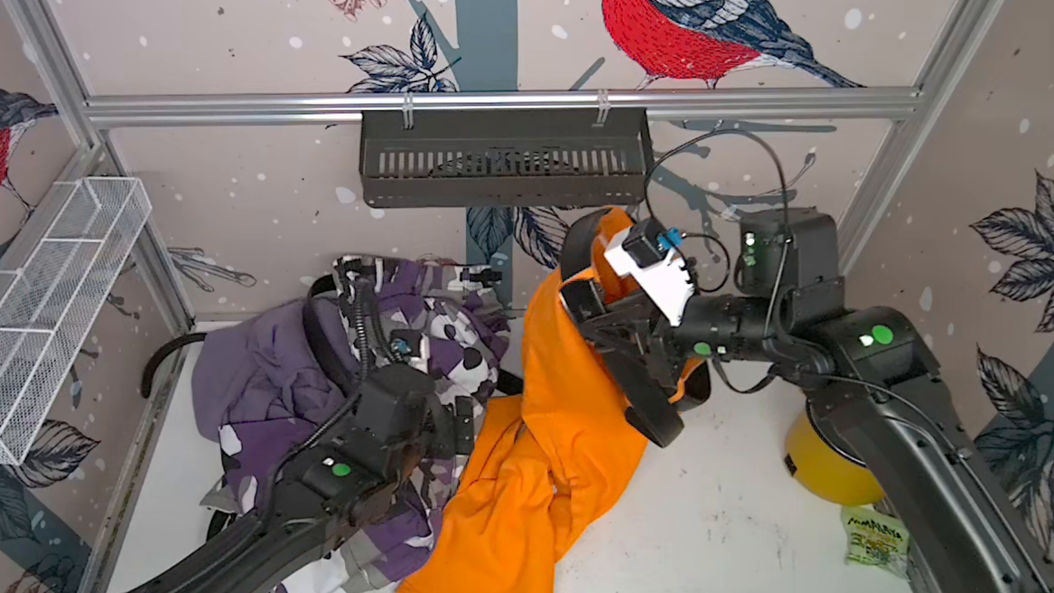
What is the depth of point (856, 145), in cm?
102.2
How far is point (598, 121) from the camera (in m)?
0.939
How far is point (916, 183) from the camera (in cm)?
102.1
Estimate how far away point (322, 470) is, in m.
0.582
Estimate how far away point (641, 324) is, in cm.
59.7
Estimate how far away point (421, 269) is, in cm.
118.8
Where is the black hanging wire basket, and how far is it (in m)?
(410, 158), 0.959 m
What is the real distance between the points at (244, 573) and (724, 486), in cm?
75.9
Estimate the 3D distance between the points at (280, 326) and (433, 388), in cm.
51.3
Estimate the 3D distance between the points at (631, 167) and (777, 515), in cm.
55.6
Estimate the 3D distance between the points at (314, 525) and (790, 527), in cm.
74.1
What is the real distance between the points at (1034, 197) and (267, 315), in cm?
111.5
